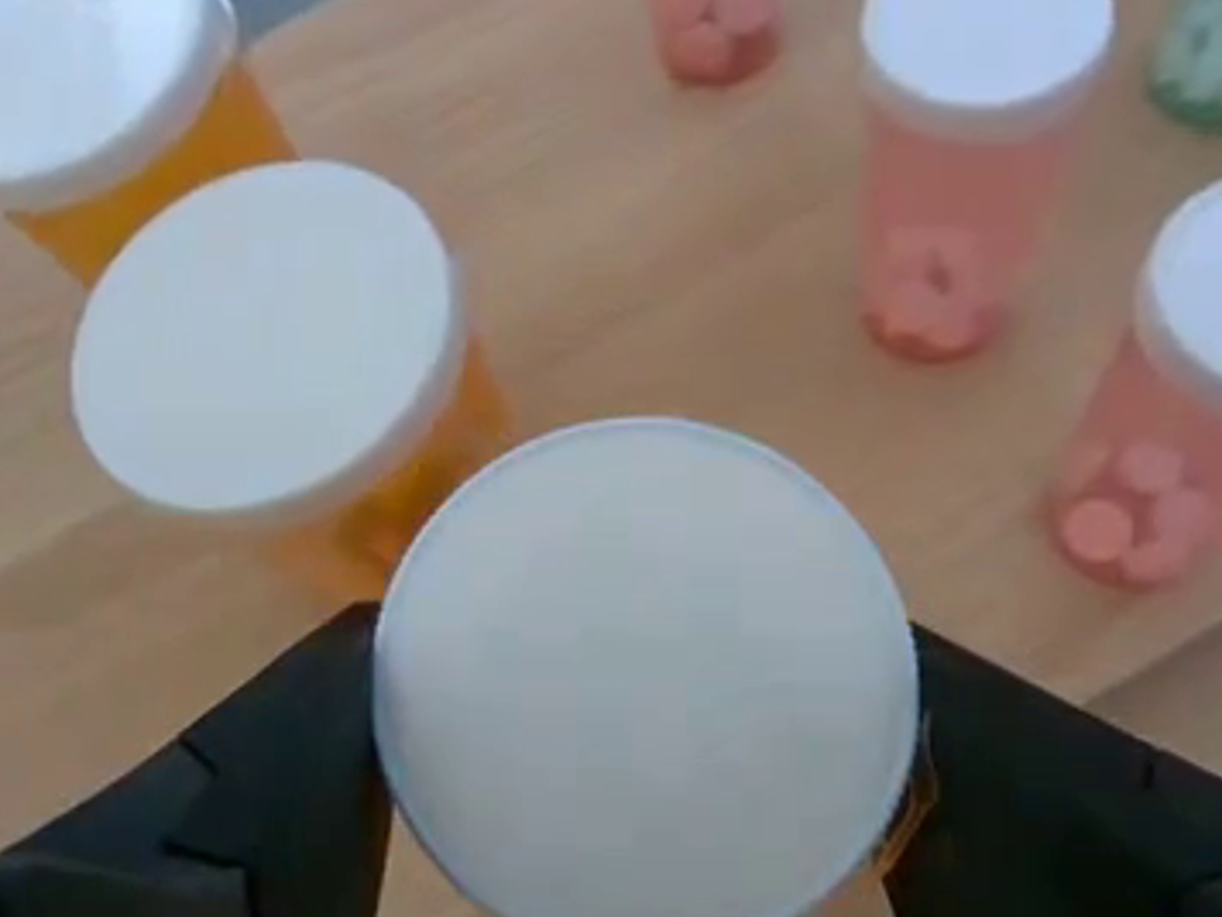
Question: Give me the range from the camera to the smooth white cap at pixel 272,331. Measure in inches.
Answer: 5

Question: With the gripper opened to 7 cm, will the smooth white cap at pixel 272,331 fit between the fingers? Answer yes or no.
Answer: Yes.

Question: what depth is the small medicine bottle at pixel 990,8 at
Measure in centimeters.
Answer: 12

